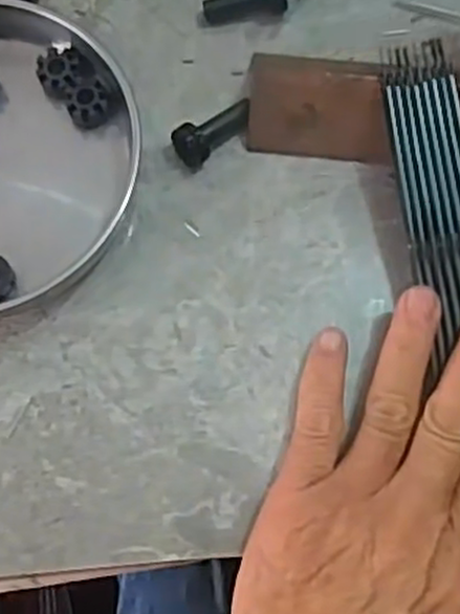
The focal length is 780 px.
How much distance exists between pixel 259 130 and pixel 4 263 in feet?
0.395

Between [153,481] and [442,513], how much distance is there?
105 mm

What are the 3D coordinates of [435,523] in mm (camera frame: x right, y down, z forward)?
(68, 71, 268)

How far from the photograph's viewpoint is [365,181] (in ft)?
1.096

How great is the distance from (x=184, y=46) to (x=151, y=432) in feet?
0.575

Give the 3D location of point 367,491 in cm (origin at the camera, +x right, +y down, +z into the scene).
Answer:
(4.7, 6.4, 27.8)

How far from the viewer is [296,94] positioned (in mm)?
320

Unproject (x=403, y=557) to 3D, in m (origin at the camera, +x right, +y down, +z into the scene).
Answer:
(0.057, 0.082, 0.265)

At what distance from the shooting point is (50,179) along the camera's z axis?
337 millimetres

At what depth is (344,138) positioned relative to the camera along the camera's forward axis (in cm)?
33.1

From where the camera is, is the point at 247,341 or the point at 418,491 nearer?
the point at 418,491

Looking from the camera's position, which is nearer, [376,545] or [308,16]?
[376,545]

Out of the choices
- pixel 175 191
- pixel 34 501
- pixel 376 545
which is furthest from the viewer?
pixel 175 191

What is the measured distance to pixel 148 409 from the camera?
12.10 inches

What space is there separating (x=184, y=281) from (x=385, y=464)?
0.106 metres

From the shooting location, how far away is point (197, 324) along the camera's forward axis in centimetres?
31.7

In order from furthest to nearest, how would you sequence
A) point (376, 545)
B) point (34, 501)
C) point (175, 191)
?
point (175, 191)
point (34, 501)
point (376, 545)

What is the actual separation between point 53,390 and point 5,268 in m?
0.053

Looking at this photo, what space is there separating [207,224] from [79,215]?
0.057 m

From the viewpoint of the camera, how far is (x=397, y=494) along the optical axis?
27.6 centimetres

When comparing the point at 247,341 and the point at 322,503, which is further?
the point at 247,341

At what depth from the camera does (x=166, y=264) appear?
0.323 m

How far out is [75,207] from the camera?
0.335 meters
